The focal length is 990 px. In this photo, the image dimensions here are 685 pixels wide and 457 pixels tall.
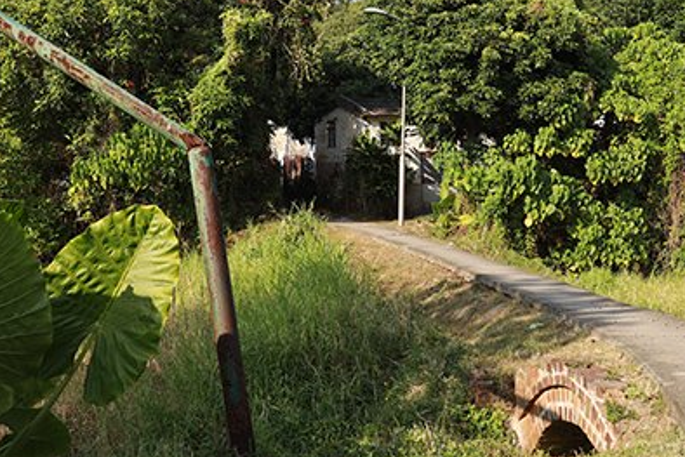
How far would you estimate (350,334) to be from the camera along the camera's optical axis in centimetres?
895

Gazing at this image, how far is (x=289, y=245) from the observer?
1265 centimetres

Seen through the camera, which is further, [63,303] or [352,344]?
[352,344]

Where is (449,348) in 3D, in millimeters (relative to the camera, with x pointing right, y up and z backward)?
(967, -1067, -9005)

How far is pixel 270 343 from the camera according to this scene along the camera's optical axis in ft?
28.1

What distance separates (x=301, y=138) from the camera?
29.5m

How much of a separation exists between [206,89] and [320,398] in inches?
444

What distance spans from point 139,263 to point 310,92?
81.7 ft

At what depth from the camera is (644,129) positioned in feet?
58.0

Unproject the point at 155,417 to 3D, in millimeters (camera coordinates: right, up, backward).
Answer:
(-1214, -1223, -6669)

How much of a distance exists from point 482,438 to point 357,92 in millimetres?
24301

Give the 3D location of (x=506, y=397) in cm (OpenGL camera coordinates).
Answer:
(134, -136, -817)

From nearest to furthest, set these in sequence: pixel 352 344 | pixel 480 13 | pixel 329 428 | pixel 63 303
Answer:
pixel 63 303
pixel 329 428
pixel 352 344
pixel 480 13

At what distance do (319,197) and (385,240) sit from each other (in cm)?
1155

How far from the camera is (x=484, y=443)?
6905mm

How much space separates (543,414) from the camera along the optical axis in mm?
7596

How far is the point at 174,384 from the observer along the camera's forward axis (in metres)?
7.36

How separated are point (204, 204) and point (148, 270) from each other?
158 cm

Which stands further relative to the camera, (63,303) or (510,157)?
(510,157)

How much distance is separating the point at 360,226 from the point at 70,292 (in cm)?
1828

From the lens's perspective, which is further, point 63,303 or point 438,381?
point 438,381

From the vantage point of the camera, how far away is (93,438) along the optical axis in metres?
6.42

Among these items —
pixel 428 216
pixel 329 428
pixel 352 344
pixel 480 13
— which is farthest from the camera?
pixel 428 216
